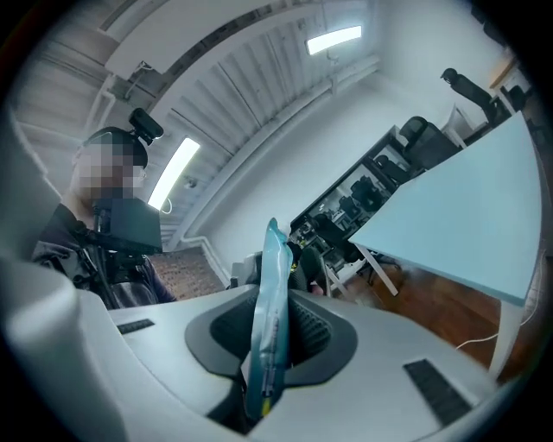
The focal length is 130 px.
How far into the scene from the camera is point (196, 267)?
91.56 inches

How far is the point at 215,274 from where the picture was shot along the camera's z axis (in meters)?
2.593

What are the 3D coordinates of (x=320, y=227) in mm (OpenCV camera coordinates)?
(592, 105, 1710)

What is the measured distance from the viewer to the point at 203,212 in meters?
2.123

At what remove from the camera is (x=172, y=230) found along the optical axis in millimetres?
1965

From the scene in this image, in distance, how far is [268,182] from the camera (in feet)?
7.744

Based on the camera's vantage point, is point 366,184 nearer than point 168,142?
No

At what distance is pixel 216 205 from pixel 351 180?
8.208 feet

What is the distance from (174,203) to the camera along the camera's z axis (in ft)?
6.699

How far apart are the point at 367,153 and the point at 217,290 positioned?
12.661 ft

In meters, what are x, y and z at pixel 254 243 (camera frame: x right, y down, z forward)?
(-0.407, 0.431, 2.362)

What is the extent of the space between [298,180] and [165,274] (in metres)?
2.786

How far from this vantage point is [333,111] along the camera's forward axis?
2053 mm

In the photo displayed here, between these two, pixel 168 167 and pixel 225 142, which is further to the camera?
pixel 225 142

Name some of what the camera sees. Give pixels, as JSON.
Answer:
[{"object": "pouch", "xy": [268, 319]}]

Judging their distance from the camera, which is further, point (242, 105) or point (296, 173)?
point (296, 173)

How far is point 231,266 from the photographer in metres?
2.486

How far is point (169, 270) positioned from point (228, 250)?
116.0 centimetres
